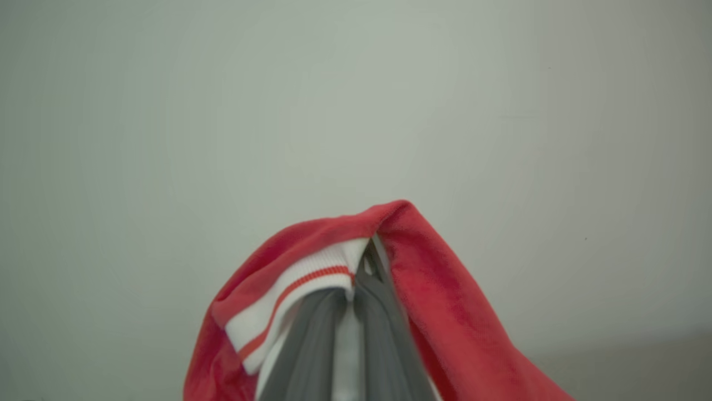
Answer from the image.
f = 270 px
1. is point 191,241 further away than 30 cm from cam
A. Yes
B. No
A. Yes
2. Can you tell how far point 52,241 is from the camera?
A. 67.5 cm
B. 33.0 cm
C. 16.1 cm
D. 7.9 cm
A. 67.5 cm
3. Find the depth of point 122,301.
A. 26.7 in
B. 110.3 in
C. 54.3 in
A. 26.7 in
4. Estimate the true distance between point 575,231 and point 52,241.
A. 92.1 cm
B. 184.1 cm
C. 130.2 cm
C. 130.2 cm
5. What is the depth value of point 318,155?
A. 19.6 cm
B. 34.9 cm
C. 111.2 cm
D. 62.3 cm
D. 62.3 cm
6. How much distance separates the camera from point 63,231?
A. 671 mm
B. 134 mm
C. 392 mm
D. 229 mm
A. 671 mm
